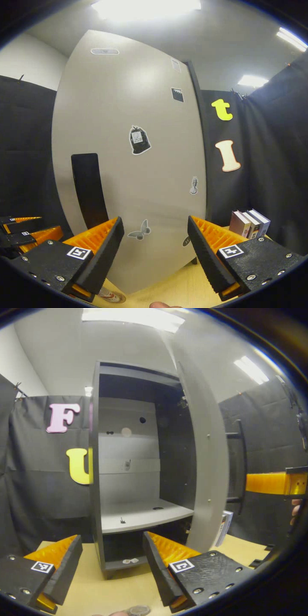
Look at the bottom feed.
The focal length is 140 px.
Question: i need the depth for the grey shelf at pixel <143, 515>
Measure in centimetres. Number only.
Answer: 47.6

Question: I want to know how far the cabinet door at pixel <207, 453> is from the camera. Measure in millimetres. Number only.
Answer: 471

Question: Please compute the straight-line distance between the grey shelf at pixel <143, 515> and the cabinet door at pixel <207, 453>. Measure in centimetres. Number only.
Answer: 34.3

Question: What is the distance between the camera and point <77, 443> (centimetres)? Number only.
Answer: 91.0

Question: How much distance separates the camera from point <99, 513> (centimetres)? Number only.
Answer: 31.9

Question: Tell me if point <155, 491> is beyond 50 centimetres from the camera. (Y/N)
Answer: Y

